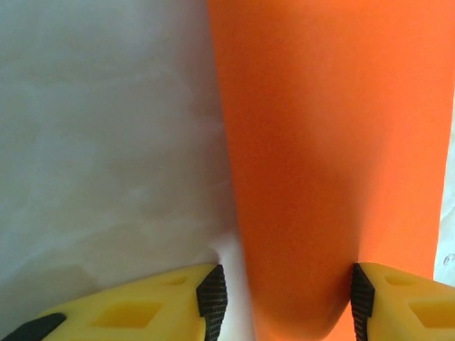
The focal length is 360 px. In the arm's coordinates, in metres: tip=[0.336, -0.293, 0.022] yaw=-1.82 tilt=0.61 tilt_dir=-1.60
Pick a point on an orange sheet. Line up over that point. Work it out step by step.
Orange sheet: pixel (335, 22)
Where the gripper would land: (285, 278)
Gap right in the image ≈ 0.012 m
Gap up in the image ≈ 0.064 m
Image right, in the arm's axes = (cos(yaw), sin(yaw)) = (cos(-1.82), sin(-1.82)) = (-0.247, -0.969)
Image up, in the arm's axes = (-sin(yaw), cos(yaw)) = (0.969, -0.247)
Move = gap right × image right + gap up × image up = 0.012 × (-0.247, -0.969) + 0.064 × (0.969, -0.247) = (0.059, -0.027) m
New position = tip + move = (0.336, -0.293) + (0.059, -0.027) = (0.395, -0.320) m
Distance to move = √(0.059² + (-0.027)²) = 0.065 m
Lined up already (within 0.02 m)? 0.065 ≥ 0.02, so no
